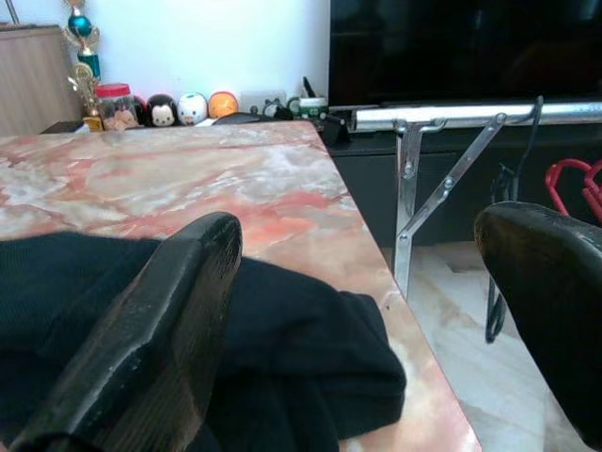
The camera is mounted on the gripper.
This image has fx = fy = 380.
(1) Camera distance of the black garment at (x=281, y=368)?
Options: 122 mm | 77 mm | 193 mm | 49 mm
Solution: 193 mm
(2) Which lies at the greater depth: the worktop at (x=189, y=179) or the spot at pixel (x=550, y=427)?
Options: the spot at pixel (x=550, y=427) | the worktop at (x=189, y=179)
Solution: the spot at pixel (x=550, y=427)
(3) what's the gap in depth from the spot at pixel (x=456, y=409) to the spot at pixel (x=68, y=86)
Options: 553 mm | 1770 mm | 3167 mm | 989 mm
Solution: 989 mm
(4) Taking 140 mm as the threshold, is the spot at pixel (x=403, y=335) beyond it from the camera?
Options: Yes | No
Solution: Yes
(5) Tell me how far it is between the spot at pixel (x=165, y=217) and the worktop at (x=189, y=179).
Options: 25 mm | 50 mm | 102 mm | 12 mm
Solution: 102 mm
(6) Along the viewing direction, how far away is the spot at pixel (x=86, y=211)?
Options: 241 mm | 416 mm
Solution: 416 mm
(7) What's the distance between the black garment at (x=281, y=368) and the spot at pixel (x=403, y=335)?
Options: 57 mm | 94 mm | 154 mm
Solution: 94 mm
